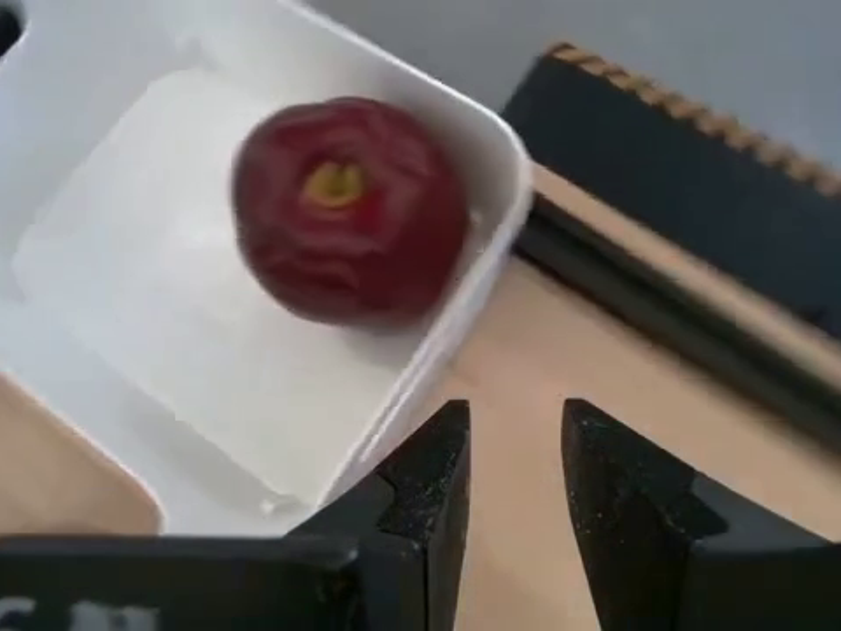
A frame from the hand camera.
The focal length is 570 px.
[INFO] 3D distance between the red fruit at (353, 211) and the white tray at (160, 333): 13 centimetres
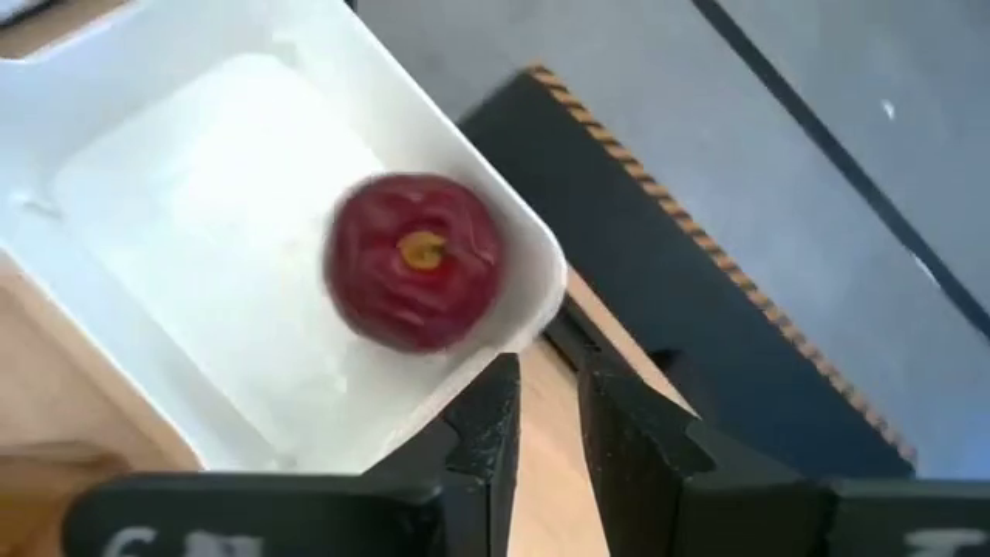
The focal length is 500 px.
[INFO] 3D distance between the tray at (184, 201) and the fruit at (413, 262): 13 centimetres
